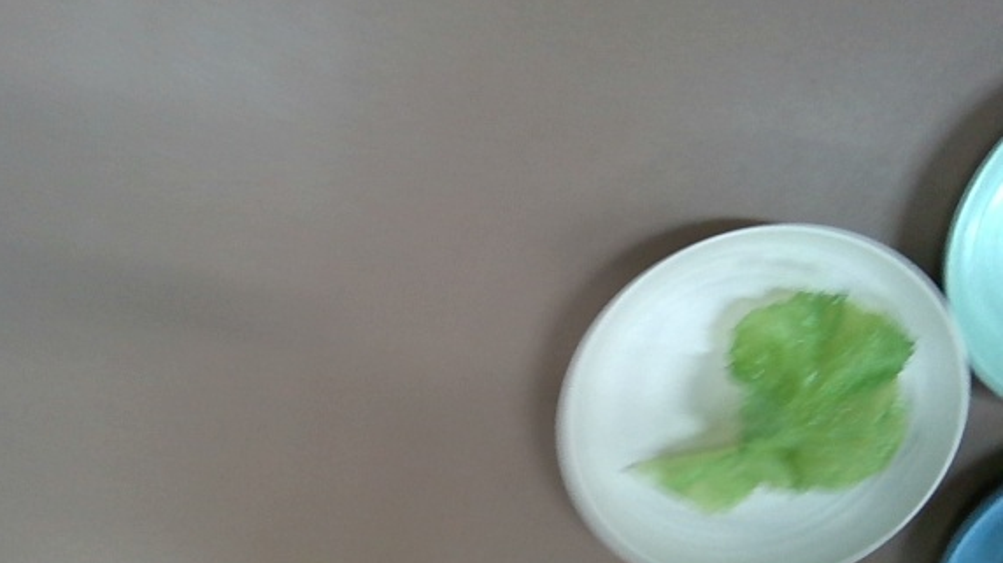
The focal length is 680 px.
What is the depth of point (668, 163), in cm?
37.6
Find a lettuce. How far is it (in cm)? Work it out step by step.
Position in the image: (818, 362)
Edges: (735, 503), (871, 312)
Apparent span = sqrt((871 - 735)^2 + (503 - 312)^2) = 234 px
Real span ≈ 13.7 cm
Distance = focal length * real span / apparent span = 680 * 13.7 / 234 = 39.8 cm
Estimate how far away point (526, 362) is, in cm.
41.6
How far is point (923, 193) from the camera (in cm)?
37.2
